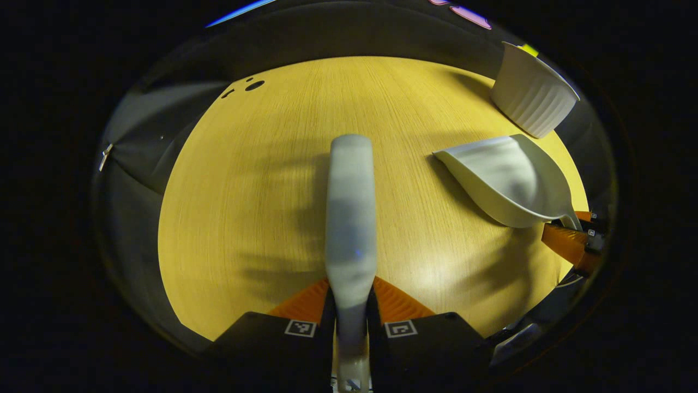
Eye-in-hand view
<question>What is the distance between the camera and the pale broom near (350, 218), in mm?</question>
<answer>Around 112 millimetres.</answer>
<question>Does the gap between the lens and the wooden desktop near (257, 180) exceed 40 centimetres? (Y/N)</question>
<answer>N.</answer>
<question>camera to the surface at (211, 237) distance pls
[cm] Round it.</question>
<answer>Around 16 centimetres.</answer>
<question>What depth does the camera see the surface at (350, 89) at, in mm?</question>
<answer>Around 233 millimetres.</answer>
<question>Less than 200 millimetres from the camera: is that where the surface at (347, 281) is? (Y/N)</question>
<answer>Y.</answer>
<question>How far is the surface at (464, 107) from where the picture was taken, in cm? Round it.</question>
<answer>Around 22 centimetres.</answer>
